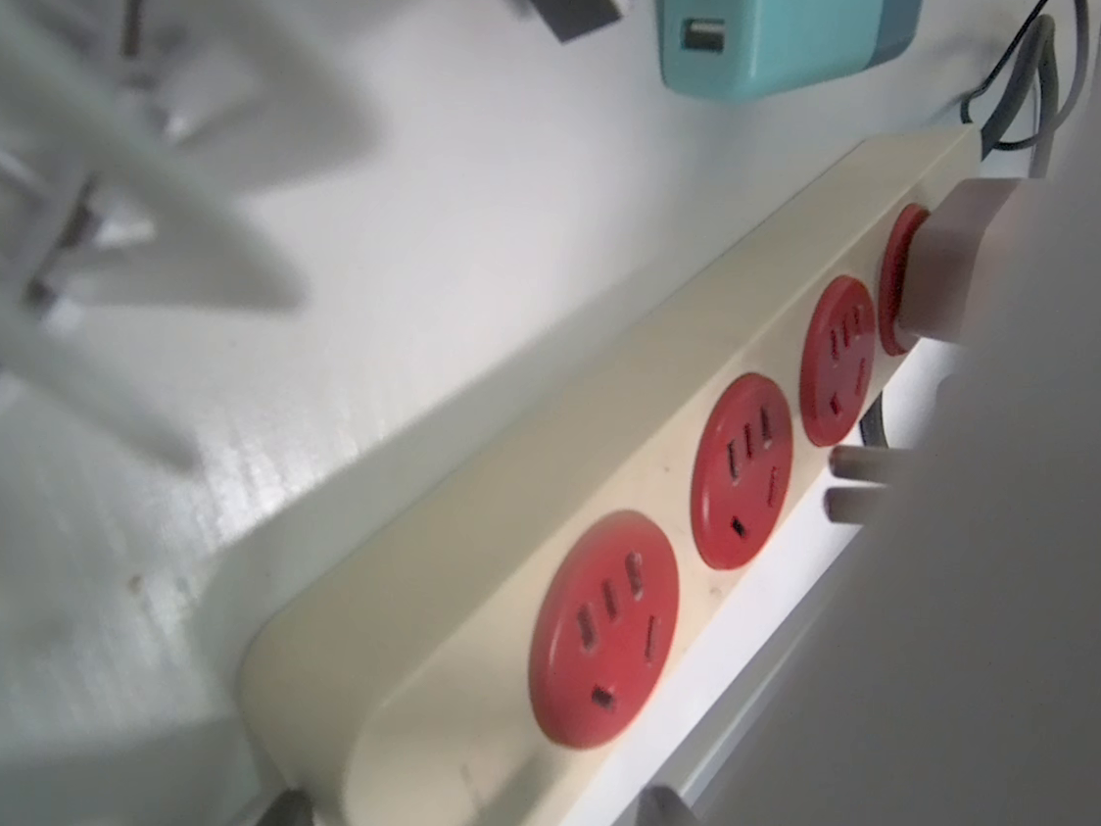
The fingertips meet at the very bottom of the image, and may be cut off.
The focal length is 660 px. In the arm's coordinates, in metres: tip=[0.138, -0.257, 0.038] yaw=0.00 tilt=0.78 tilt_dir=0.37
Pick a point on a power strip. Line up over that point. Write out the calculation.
Power strip: pixel (445, 682)
Spot straight below the gripper: (473, 812)
Gap right in the picture ≈ -0.006 m
Gap up in the picture ≈ 0.022 m
Picture right, in the arm's axes = (cos(yaw), sin(yaw)) = (cos(0.00), sin(0.00)) = (1.000, 0.000)
Picture up, in the arm's axes = (-sin(yaw), cos(yaw)) = (0.000, 1.000)
Move = gap right · picture right + gap up · picture up = -0.006 · (1.000, 0.000) + 0.022 · (0.000, 1.000) = (-0.006, 0.022) m
New position = tip + move = (0.138, -0.257) + (-0.006, 0.022) = (0.132, -0.235) m
Length of the move = √((-0.006)² + 0.022²) = 0.023 m
Lined up before the move (within 0.02 m)? 0.023 ≥ 0.02, so no
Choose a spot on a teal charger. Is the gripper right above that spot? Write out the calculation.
Teal charger: pixel (790, 5)
Spot straight below the gripper: (473, 812)
Gap right in the picture ≈ 0.075 m
Gap up in the picture ≈ 0.116 m
Picture right, in the arm's axes = (cos(yaw), sin(yaw)) = (cos(0.00), sin(0.00)) = (1.000, 0.000)
Picture up, in the arm's axes = (-sin(yaw), cos(yaw)) = (0.000, 1.000)
Move = gap right · picture right + gap up · picture up = 0.075 · (1.000, 0.000) + 0.116 · (0.000, 1.000) = (0.075, 0.116) m
New position = tip + move = (0.138, -0.257) + (0.075, 0.116) = (0.213, -0.141) m
Length of the move = √(0.075² + 0.116²) = 0.138 m
Lined up (within 0.02 m)? 0.138 ≥ 0.02, so no
